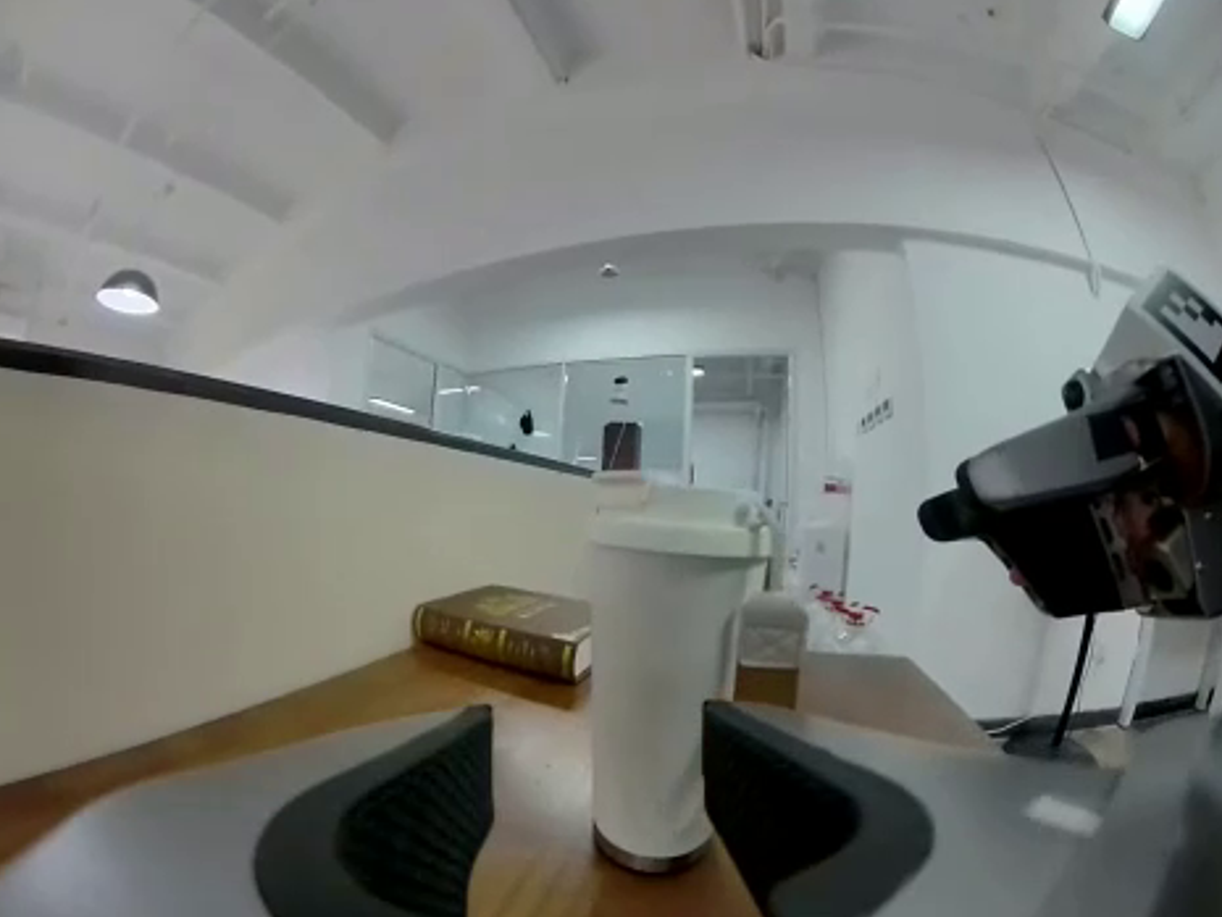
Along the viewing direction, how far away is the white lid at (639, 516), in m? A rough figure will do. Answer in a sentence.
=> The white lid at (639, 516) is at a depth of 0.15 m.
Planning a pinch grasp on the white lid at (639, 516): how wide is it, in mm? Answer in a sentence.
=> The breadth of the white lid at (639, 516) is about 24 mm.
